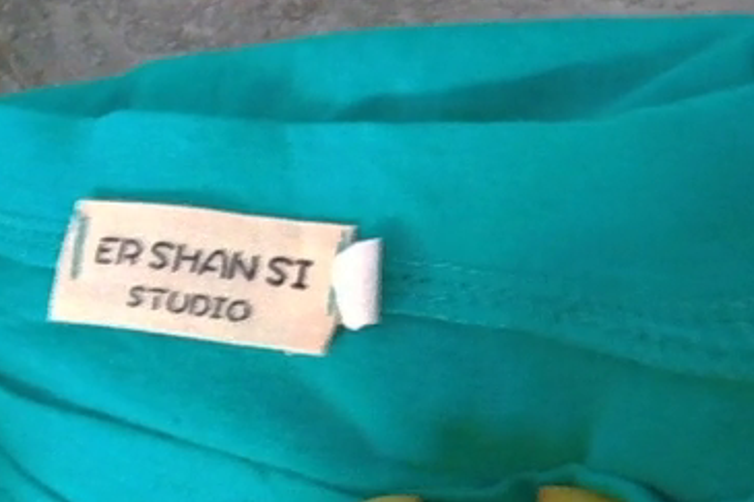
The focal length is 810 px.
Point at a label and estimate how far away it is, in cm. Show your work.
Position in the image: (209, 275)
Edges: (193, 337), (210, 210)
Size in pixels = sqrt((210 - 193)^2 + (337 - 210)^2) = 128 px
Physical size ≈ 1.5 cm
Distance = focal length * physical size / size in pixels = 810 * 1.5 / 128 = 9.5 cm
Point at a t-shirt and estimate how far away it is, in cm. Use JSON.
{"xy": [746, 277], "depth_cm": 7.5}
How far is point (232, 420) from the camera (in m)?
0.095
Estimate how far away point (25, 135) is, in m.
0.111
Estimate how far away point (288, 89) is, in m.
0.108
